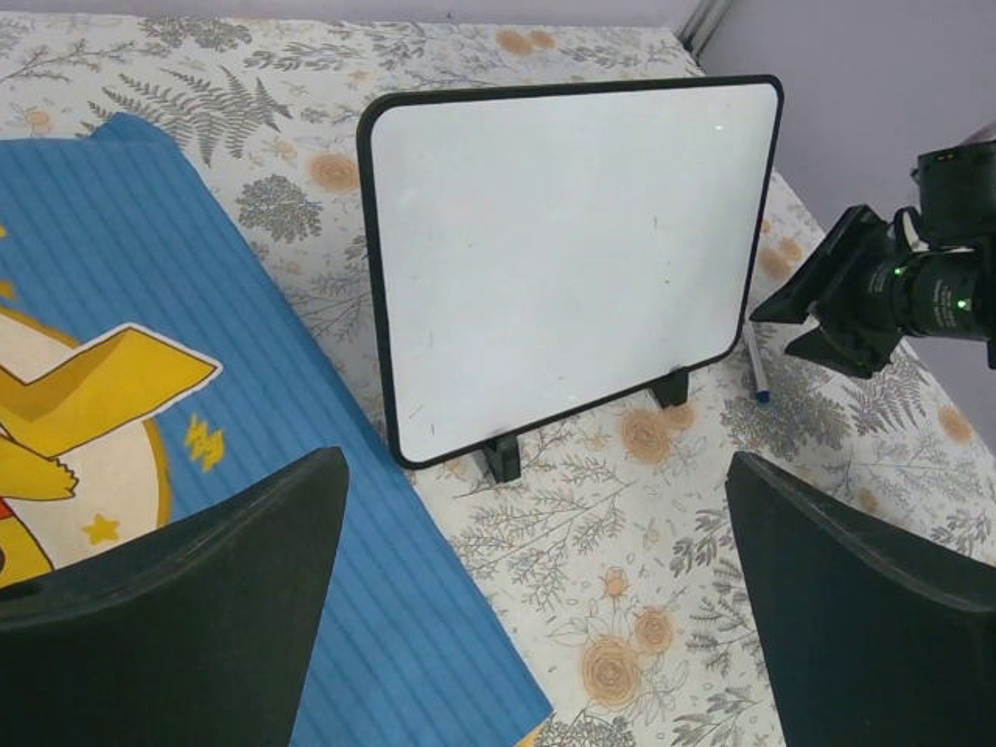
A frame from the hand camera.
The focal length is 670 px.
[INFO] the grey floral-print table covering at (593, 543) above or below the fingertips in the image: below
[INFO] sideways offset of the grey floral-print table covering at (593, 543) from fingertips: right 31 mm
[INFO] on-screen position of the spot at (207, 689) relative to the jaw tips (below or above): below
